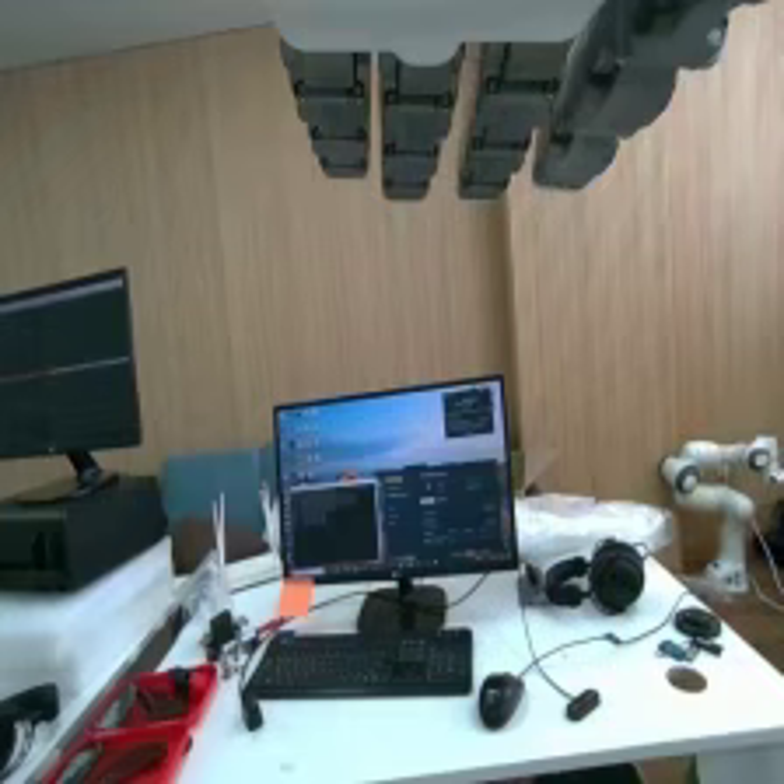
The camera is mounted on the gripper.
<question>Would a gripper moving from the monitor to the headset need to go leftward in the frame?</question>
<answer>No</answer>
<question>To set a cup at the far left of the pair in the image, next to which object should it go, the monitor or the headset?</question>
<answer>The monitor</answer>
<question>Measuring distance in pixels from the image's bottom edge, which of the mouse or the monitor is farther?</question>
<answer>The monitor</answer>
